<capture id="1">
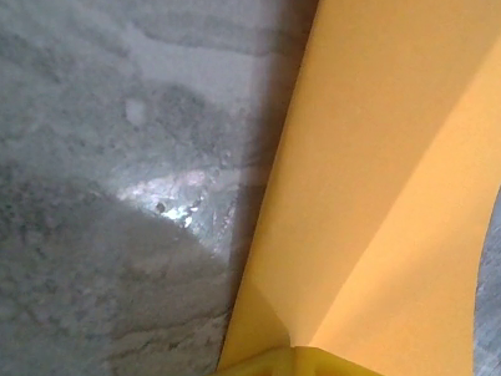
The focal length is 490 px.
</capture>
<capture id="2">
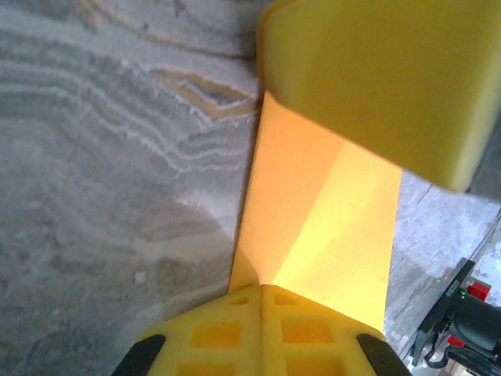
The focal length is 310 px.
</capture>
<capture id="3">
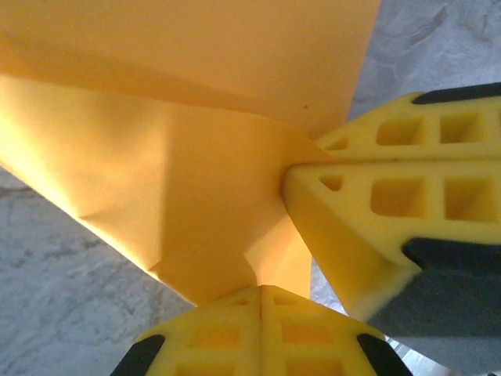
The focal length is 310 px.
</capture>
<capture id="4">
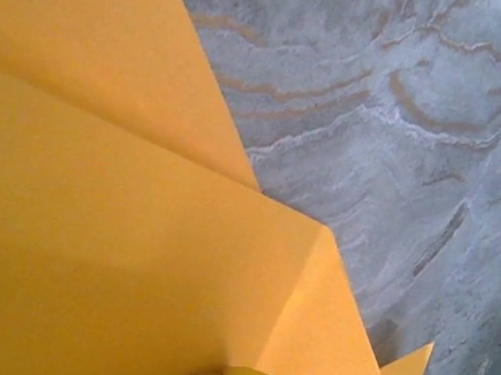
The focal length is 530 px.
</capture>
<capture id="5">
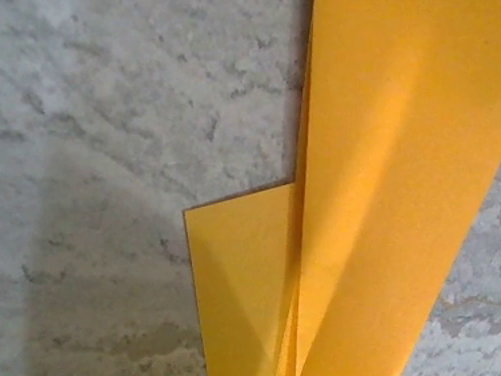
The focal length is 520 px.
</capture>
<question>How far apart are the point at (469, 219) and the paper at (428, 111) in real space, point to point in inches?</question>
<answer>1.1</answer>
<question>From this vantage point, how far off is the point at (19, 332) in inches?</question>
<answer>2.6</answer>
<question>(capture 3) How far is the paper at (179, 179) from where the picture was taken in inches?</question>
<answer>2.3</answer>
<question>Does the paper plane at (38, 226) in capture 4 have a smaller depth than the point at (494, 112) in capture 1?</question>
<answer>Yes</answer>
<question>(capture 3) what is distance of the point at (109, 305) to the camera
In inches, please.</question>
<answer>2.6</answer>
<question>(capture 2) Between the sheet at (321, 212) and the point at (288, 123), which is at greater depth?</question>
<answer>sheet at (321, 212)</answer>
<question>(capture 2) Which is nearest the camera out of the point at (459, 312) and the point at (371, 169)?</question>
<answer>point at (371, 169)</answer>
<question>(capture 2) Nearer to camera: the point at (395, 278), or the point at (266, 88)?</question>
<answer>point at (266, 88)</answer>
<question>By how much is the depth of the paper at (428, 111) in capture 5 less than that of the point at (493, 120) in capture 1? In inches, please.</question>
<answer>1.2</answer>
